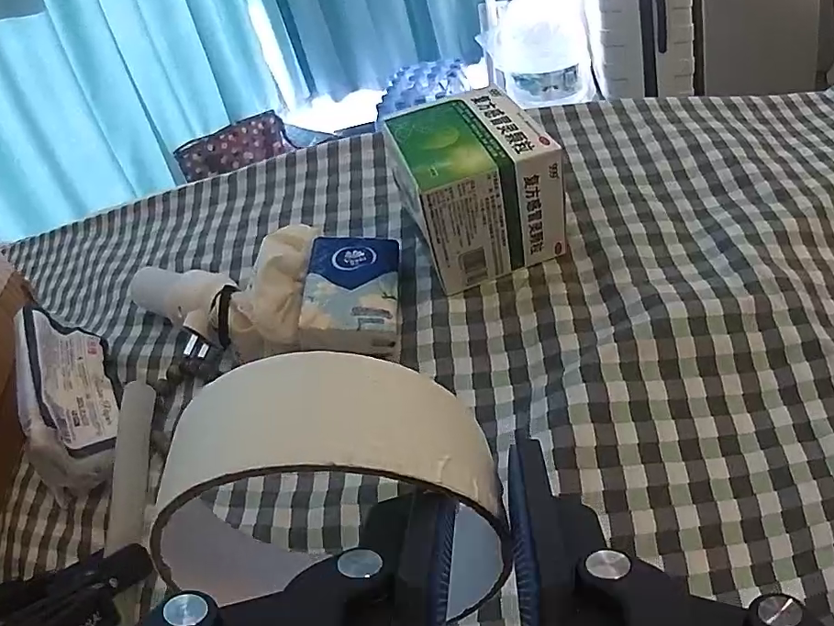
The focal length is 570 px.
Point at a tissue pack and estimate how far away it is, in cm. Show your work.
Location: (350, 290)
Endpoints: (303, 295), (398, 298)
Span in the image = √((398 − 303)² + (298 − 295)²) = 95 px
Real span ≈ 5.1 cm
Distance from the camera = focal length × real span ÷ span in the image = 570 × 5.1 ÷ 95 = 30.6 cm
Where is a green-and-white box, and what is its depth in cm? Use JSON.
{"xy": [478, 173], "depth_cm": 26.1}
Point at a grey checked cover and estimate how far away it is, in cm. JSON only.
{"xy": [794, 377], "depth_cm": 22.9}
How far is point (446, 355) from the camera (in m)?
0.285
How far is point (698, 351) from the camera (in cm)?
24.5
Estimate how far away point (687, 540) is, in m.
0.196
